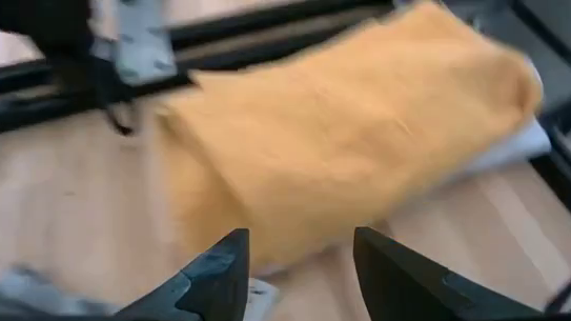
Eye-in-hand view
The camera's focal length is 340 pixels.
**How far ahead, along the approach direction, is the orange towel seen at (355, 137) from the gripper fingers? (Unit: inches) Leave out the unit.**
4

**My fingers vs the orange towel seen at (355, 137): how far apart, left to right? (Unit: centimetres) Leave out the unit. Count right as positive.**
4

